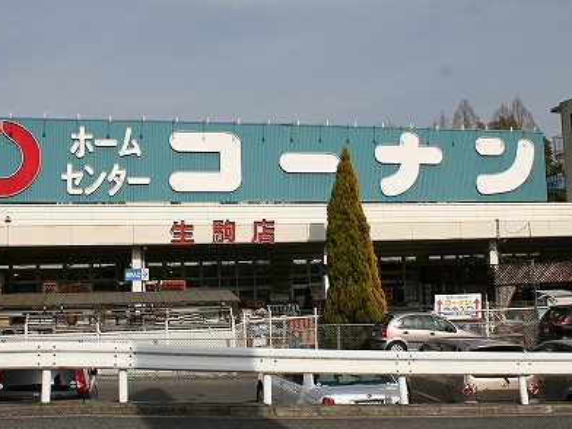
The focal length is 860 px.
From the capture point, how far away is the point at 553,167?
64.9 meters

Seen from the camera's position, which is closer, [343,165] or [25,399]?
[25,399]

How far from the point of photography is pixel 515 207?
40.4m

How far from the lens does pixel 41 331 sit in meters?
27.9

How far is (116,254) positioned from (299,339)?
14.9 metres

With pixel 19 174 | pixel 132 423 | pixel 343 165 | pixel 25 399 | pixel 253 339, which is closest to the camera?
pixel 132 423

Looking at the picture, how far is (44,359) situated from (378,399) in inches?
194

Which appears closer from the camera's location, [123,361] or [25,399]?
[123,361]

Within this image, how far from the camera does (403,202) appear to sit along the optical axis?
3973cm

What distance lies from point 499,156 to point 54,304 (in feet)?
74.6

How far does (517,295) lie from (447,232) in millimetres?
6837

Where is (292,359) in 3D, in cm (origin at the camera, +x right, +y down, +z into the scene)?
(9, 198, 1182)

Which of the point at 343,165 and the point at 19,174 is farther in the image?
the point at 19,174

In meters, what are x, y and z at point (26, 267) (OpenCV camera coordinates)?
(-11.35, 2.33, 37.96)

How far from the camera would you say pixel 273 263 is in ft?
133

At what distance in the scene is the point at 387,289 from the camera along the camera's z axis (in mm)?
42160

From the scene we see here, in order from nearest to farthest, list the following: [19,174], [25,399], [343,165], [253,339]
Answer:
[25,399] < [253,339] < [343,165] < [19,174]

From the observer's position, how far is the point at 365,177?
1548 inches

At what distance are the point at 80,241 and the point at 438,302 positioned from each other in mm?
13362

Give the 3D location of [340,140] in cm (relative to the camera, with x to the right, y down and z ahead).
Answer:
(249, -336, 3923)

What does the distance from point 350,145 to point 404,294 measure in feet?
26.9

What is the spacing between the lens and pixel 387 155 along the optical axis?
39.8 metres

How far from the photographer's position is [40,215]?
34829 millimetres
